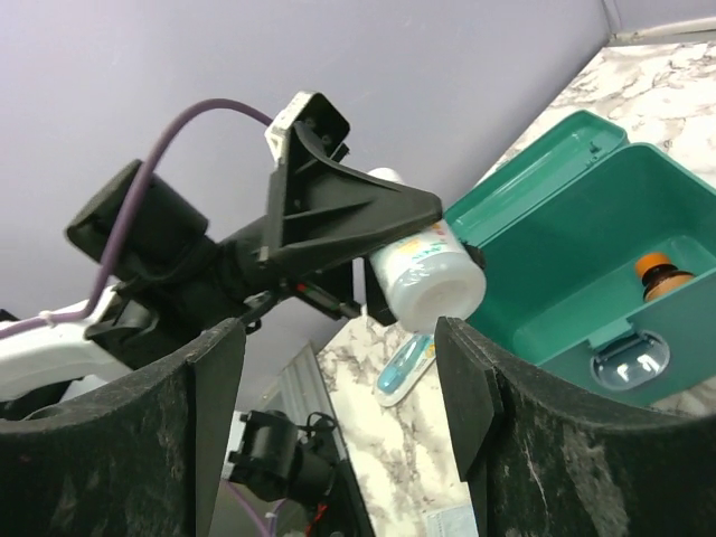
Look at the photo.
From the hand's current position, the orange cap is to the right.
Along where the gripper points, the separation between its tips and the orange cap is 17.2 cm.
